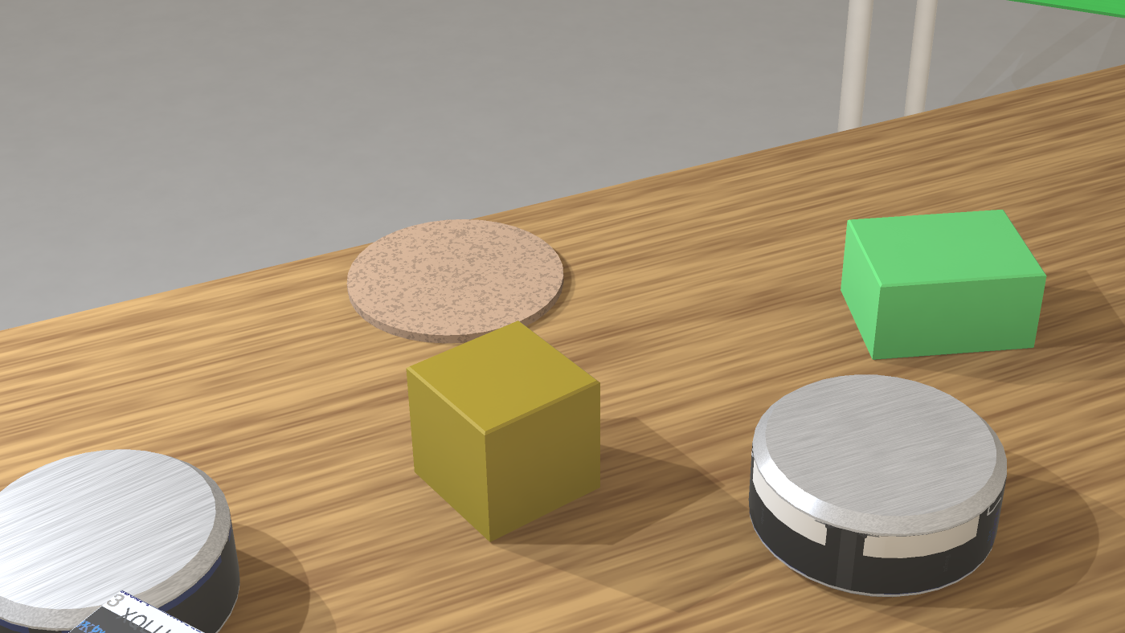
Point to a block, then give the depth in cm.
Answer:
(505, 428), 54.9 cm

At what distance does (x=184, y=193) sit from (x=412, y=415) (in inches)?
73.57

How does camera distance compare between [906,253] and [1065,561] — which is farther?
[906,253]

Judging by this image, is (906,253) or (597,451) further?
(906,253)

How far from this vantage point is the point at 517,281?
27.67 inches

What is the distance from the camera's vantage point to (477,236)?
0.734 meters

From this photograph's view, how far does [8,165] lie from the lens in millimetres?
2457

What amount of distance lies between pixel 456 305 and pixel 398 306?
0.024 m

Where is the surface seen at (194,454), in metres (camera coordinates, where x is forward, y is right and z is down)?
(0.614, -0.137, 0.051)

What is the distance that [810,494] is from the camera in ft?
1.761

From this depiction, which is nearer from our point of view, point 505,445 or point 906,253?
point 505,445

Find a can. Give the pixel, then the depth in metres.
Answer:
(876, 485), 0.540 metres

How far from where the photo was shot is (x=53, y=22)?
2.889m

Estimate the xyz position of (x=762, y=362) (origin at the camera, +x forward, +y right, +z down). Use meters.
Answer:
(0.658, 0.079, 0.018)

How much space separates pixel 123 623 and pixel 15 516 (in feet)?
0.419

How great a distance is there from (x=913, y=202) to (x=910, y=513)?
0.870ft

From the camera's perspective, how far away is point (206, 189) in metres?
2.389

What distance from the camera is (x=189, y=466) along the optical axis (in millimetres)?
553

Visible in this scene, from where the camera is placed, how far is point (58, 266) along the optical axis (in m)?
2.219
